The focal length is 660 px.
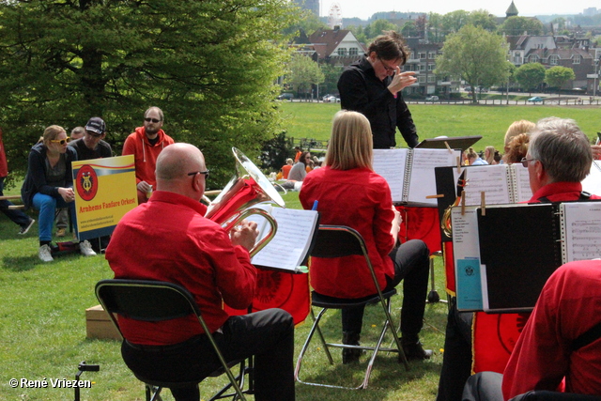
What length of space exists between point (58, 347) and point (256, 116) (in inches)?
579

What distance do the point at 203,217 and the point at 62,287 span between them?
4.29 metres

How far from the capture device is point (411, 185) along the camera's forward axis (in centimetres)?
520

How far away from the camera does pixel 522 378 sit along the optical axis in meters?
2.10

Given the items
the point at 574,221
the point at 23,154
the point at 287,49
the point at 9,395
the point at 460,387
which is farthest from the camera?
the point at 287,49

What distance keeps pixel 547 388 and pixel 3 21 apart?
1510cm

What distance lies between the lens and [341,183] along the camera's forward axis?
421 cm

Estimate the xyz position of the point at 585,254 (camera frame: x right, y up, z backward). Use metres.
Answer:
(1.20, -0.23, -2.76)

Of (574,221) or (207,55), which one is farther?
(207,55)

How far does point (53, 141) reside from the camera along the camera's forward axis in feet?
26.7

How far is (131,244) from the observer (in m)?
3.00

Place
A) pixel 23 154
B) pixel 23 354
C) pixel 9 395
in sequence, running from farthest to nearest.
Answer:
pixel 23 154 > pixel 23 354 > pixel 9 395

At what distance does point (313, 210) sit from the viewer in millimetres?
3723

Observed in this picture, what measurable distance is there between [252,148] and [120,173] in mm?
11784

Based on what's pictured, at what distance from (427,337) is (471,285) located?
2.42m

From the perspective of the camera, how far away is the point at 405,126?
656 cm

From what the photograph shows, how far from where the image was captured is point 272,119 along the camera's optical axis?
20.2 m

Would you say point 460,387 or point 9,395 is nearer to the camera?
point 460,387

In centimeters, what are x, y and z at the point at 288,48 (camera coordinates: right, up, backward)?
(-38, 499, -2153)

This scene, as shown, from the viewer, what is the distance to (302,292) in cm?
446

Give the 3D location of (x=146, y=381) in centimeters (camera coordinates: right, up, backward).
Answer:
(-74, -87, -317)

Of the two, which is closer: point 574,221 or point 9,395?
point 574,221

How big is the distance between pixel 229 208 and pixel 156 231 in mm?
431
